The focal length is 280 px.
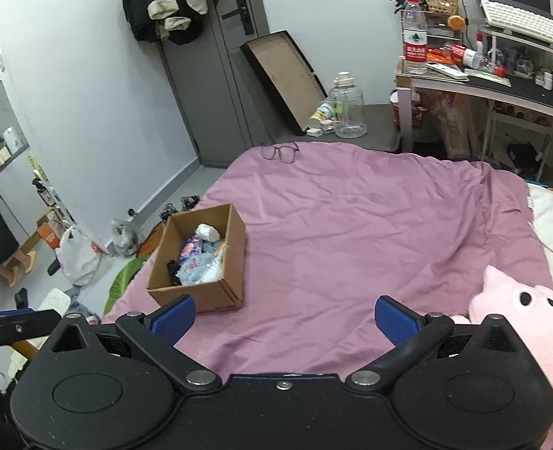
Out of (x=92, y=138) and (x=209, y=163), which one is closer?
(x=92, y=138)

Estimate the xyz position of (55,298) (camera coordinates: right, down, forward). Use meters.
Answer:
(-1.316, 0.427, 1.242)

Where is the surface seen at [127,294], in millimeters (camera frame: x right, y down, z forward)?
(-345, 158, 568)

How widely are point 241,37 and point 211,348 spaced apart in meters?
1.357

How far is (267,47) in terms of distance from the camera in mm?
956

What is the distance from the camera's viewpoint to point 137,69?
133.8 centimetres

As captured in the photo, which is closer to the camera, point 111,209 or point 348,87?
point 348,87

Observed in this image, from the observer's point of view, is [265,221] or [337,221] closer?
[337,221]

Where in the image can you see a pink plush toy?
(527, 320)

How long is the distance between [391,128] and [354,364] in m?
0.851

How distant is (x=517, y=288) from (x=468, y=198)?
27.6cm

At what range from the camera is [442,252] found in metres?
0.456

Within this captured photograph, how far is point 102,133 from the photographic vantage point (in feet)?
4.234

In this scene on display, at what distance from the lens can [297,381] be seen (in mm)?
56

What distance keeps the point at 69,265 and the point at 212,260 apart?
1.278m

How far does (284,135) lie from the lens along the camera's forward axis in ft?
3.326

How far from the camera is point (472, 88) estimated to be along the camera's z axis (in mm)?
522

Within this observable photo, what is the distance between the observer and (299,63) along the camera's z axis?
1.103m
